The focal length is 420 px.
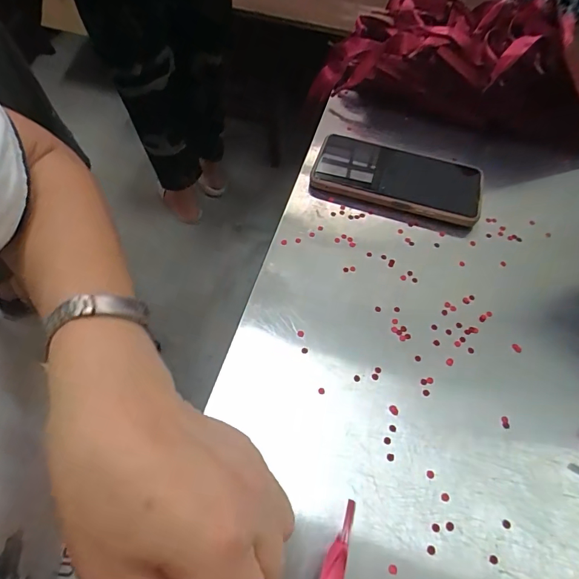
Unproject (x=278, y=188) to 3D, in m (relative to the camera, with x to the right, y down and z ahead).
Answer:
(-0.045, -0.405, 1.677)

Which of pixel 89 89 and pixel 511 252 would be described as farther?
pixel 89 89

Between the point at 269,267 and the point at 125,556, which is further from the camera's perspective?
the point at 269,267

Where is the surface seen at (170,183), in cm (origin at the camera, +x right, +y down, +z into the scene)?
(-37.1, -33.1, 130.2)

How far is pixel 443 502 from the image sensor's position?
26.9 centimetres

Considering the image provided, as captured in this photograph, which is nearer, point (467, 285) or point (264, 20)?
point (467, 285)

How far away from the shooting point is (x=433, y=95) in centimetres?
46.4

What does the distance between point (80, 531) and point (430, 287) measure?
11.82 inches

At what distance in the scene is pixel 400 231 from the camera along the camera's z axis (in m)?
0.39

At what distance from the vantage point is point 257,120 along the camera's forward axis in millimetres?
1349

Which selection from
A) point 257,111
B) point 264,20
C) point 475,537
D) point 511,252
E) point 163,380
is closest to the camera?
point 163,380

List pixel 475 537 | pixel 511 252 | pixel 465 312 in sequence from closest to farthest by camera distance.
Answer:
pixel 475 537 < pixel 465 312 < pixel 511 252

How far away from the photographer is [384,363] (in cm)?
31.7

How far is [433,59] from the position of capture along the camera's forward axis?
442 mm

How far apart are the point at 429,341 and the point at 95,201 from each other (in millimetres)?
261

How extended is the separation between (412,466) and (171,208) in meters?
1.29

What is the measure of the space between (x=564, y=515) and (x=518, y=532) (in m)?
0.04

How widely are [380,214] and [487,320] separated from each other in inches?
5.40

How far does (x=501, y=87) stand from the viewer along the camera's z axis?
430mm

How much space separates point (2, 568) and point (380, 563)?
0.20 m

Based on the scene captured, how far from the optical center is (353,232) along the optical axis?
1.260 feet

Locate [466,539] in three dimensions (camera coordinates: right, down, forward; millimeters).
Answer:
(109, 154, 257)

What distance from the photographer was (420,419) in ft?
0.98
